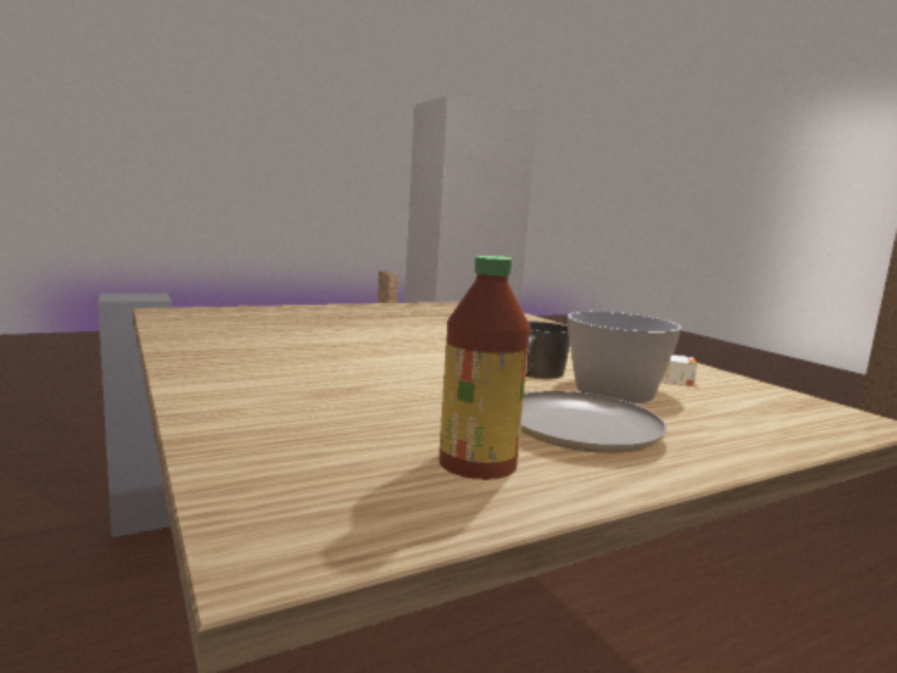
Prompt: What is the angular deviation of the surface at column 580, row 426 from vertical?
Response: 90°

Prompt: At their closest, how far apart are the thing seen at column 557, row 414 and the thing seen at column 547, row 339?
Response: 9.1 cm

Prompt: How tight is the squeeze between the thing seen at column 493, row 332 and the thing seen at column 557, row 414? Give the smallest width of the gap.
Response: 3.1 cm

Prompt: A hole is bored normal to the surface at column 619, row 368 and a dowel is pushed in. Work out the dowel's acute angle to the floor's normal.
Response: 77°

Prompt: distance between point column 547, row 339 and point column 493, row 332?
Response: 34.0 cm

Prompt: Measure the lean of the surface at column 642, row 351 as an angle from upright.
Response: 10°

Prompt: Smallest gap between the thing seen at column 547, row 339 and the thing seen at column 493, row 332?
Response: 23.6 cm

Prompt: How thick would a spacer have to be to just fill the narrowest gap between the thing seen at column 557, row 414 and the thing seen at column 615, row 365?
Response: 3.6 cm

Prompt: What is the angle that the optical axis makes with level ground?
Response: 12°

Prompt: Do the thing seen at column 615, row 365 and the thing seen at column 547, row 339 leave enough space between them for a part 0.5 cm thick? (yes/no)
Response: Yes

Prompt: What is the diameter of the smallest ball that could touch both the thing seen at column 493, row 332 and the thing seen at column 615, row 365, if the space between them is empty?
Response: 20.8 cm

